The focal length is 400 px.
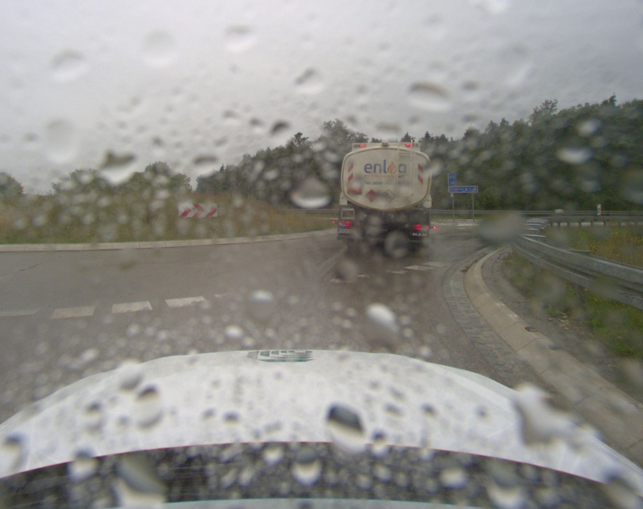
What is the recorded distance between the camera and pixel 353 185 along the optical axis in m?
11.2

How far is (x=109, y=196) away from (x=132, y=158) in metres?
4.32

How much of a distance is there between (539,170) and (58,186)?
140ft

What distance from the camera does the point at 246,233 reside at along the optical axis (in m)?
15.6

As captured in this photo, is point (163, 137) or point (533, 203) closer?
point (163, 137)

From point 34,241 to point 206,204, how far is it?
19.3ft

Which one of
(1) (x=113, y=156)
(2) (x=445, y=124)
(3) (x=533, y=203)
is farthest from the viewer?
(3) (x=533, y=203)

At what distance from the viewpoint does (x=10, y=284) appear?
22.1 feet

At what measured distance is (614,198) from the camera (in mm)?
42018

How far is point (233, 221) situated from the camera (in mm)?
15430

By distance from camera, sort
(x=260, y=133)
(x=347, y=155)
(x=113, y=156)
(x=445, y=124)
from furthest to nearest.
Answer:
(x=260, y=133), (x=113, y=156), (x=347, y=155), (x=445, y=124)

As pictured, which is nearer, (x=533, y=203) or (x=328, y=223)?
(x=328, y=223)

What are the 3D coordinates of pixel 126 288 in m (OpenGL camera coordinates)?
(-7.09, -1.22, -14.09)

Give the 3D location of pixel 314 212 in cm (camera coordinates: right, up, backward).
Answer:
(-23, 117, -1120)

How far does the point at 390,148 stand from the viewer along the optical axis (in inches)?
426

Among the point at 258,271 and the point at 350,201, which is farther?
the point at 258,271

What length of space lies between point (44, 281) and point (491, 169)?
45307mm

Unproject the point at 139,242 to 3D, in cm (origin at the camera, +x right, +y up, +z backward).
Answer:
(-680, 42, -1425)

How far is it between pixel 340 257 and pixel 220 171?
6643 millimetres

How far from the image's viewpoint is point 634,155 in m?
43.3

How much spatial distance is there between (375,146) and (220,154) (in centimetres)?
677

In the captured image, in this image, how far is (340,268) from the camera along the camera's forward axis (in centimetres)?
1124

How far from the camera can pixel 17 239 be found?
1229cm
